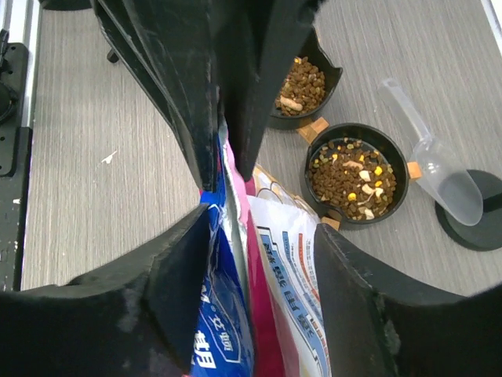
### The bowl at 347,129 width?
That'd be about 5 inches.

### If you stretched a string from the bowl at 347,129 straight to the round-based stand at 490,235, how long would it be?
It comes to 9 inches.

